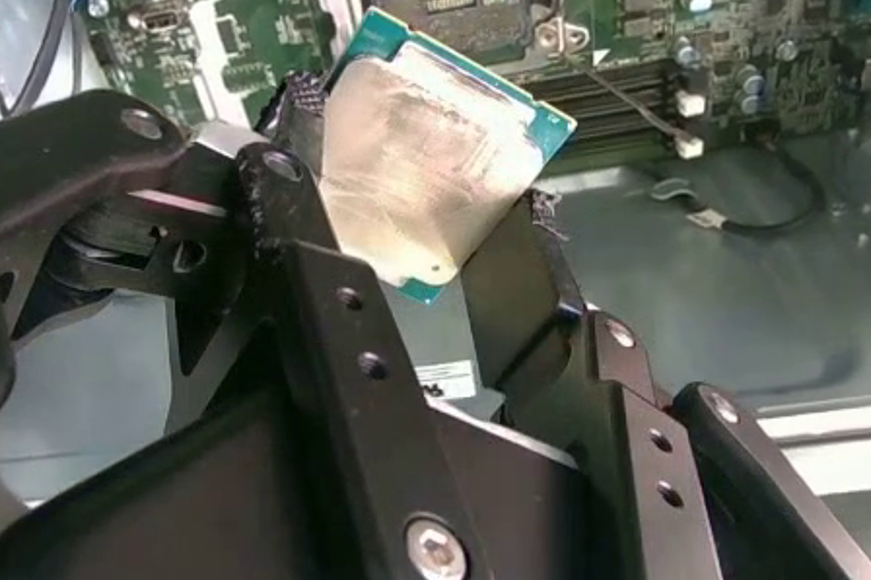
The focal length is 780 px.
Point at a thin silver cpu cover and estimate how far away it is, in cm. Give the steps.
Pixel: (432, 143)
Opposite edges: (327, 112), (502, 213)
Apparent size = √((502 − 327)² + (213 − 112)²) = 202 px
Actual size ≈ 3.8 cm
Depth = focal length × actual size / apparent size = 780 × 3.8 / 202 = 14.7 cm
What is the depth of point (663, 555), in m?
0.075
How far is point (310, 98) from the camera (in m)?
0.137
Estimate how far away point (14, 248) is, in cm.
8.1
